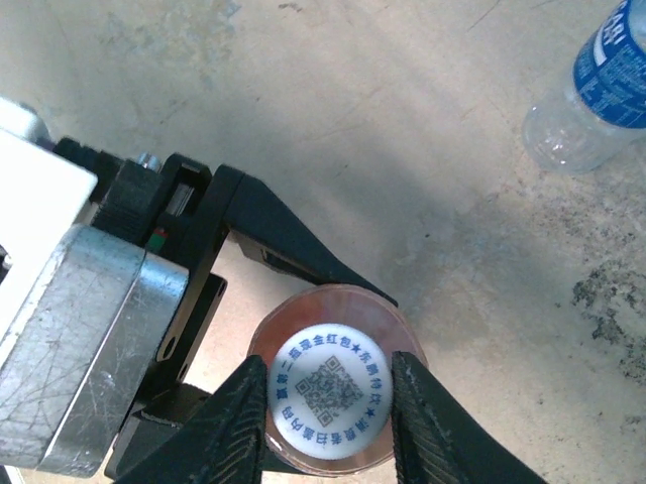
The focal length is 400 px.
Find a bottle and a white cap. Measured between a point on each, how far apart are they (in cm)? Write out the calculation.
Bottle: at (593, 115), depth ≈ 22.6 cm
White cap: at (330, 382), depth ≈ 9.2 cm
Gap in the image plane ≈ 18.6 cm
Depth gap = 22.6 − 9.2 = 13.4 cm
Distance = √(gap in the image plane² + depth gap²) = √(18.6² + 13.4²) = 22.9 cm
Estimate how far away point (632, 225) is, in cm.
27.8
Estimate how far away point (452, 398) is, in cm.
6.9
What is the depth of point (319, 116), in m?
0.319
